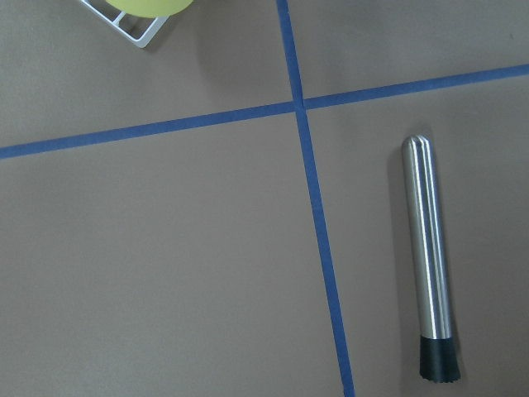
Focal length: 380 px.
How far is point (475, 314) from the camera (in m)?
0.347
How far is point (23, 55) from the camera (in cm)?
33.4
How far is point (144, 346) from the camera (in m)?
0.337
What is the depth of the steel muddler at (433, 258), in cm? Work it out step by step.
Actual size ~ 2.7 cm
Opposite edges: (413, 261), (445, 257)
Apparent size = sqrt((445 - 413)**2 + (261 - 257)**2) = 32 px
Distance from the camera = focal length * actual size / apparent size = 380 * 2.7 / 32 = 32.1 cm
